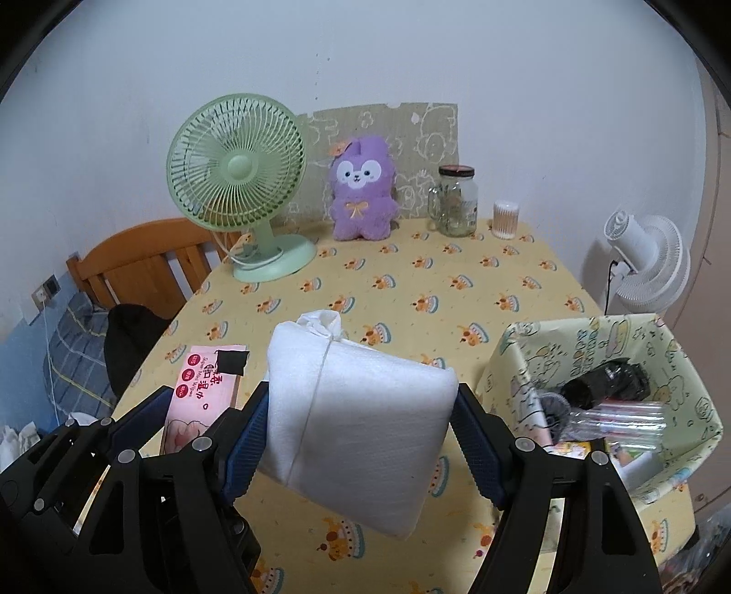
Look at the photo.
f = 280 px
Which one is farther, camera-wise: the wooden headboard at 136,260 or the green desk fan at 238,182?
The wooden headboard.
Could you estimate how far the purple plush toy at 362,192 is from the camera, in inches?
~20.2 in.
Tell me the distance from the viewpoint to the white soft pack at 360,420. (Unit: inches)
~3.8 in.
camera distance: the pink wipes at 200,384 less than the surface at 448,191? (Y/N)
Y.
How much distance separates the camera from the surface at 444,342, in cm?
~32.0 cm.
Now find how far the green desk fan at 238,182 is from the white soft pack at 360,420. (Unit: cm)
~37.0 cm.
